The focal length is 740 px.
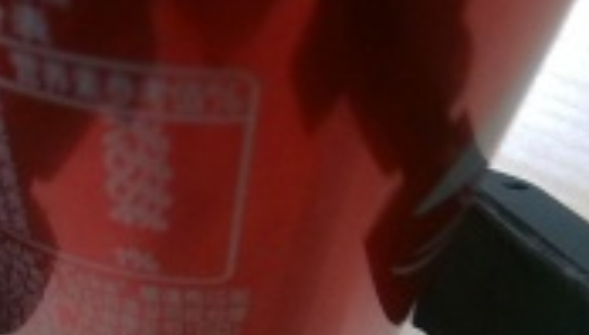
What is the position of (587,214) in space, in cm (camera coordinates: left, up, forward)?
(-6.9, -1.1, 19.7)

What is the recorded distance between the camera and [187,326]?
62 millimetres

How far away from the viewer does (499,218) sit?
89 millimetres

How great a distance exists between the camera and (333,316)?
0.223 ft

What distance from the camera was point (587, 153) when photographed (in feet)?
0.690

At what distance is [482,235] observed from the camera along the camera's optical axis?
0.090 m

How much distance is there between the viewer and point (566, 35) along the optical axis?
24.2 cm

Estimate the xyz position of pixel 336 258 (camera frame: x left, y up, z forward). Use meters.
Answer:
(-0.003, -0.007, 0.061)

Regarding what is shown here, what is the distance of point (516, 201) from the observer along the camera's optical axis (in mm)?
92

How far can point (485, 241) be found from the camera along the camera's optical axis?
90 mm

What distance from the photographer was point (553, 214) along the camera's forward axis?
89 mm

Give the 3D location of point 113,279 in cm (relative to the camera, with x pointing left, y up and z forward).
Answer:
(1.5, -0.9, 5.8)
